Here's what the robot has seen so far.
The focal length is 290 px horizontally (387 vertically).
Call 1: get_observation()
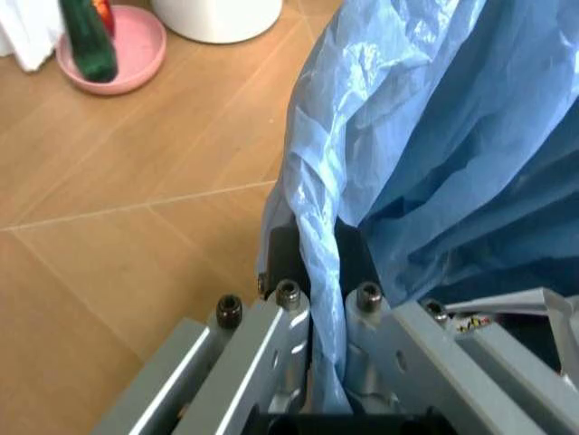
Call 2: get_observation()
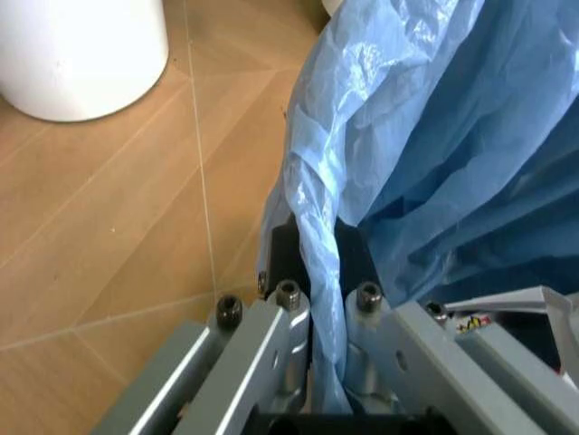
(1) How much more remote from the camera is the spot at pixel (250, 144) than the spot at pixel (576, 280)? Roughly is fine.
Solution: Close to 43 cm.
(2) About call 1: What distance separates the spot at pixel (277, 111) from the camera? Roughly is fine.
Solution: Roughly 63 cm from the viewpoint.
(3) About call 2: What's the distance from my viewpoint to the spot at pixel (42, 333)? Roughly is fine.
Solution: I'd estimate 41 cm.
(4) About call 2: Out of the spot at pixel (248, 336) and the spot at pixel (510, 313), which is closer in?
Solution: That would be the spot at pixel (248, 336).
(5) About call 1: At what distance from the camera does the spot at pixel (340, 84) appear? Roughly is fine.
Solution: Roughly 10 cm from the viewpoint.
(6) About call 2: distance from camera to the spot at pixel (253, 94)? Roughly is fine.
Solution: Depth: 67 cm.
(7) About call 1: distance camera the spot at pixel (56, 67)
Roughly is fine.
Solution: I'd say 60 cm.
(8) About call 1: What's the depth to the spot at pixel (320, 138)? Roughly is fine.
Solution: Roughly 9 cm.
